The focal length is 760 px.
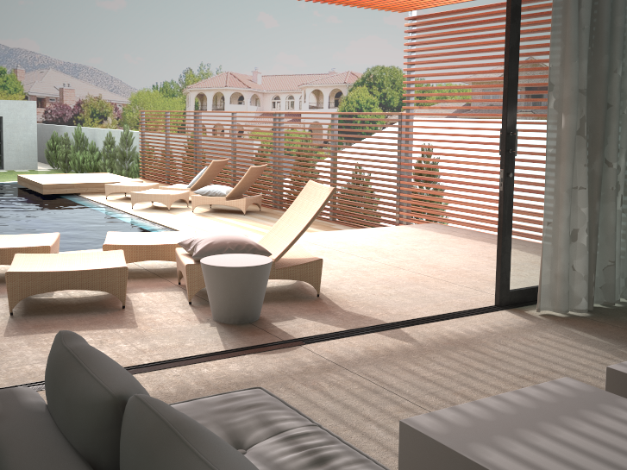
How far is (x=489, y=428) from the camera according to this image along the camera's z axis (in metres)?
2.69

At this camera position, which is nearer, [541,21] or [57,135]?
[541,21]

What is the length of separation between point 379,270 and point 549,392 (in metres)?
3.81

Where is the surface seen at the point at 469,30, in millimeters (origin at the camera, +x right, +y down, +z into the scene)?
(1902, -2491, 9084)

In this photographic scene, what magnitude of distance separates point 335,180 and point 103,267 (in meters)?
7.02

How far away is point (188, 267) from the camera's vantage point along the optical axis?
5480 millimetres

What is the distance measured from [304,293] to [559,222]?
6.50 feet

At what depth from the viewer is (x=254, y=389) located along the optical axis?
2.65 metres

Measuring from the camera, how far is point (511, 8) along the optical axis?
5.10m

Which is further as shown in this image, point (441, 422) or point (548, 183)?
point (548, 183)

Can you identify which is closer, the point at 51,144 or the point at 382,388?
the point at 382,388

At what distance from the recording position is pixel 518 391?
3.04 metres

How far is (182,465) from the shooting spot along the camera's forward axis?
1055 millimetres

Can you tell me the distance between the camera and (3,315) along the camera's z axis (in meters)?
5.21

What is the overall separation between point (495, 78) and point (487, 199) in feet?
4.75

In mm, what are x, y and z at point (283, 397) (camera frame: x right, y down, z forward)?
(-140, 770, 3672)

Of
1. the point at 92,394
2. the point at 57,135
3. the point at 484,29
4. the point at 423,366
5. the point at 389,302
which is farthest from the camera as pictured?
the point at 57,135

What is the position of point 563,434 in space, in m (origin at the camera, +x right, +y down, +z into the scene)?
(0.87, 0.69, 2.64)

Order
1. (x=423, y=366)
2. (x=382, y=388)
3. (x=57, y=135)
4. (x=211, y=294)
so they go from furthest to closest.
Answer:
(x=57, y=135) → (x=211, y=294) → (x=423, y=366) → (x=382, y=388)

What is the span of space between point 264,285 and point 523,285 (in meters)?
1.93

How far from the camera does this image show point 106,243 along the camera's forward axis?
6.32 metres

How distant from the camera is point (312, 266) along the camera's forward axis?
5.74m

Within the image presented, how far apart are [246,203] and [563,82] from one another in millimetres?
8306
